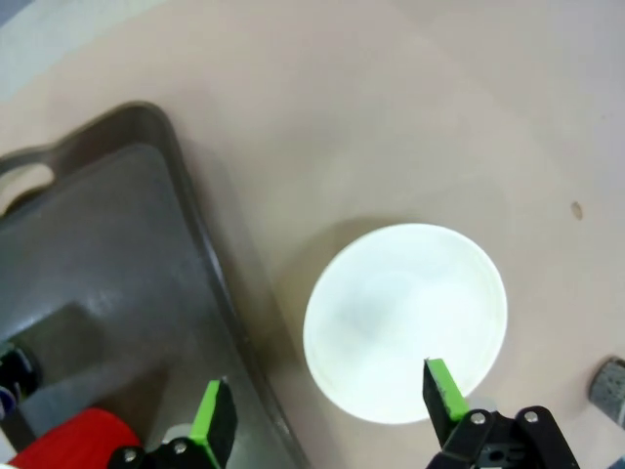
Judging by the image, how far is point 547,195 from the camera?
0.711 ft

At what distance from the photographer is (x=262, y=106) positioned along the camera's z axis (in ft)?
0.670

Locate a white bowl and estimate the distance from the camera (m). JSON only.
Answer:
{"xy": [405, 322], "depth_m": 0.213}

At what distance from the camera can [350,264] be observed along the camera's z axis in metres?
0.173

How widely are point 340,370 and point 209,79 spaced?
7.50 inches

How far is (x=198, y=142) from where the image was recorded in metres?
0.206

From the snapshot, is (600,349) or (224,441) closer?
(224,441)

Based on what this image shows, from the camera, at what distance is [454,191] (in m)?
0.214

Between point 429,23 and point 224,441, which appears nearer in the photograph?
point 224,441

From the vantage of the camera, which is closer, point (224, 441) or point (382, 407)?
point (224, 441)

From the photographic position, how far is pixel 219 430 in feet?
0.368

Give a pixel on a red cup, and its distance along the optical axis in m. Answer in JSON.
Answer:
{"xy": [68, 440], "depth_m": 0.169}

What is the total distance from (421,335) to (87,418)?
0.819ft

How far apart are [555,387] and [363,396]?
196 mm

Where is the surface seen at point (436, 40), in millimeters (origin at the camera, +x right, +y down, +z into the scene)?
(83, -133, 201)

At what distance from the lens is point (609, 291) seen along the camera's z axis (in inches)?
9.02

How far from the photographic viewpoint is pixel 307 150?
209 millimetres

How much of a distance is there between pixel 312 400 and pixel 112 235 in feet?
0.577

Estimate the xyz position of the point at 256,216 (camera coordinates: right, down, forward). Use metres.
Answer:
(-0.034, -0.014, 0.213)
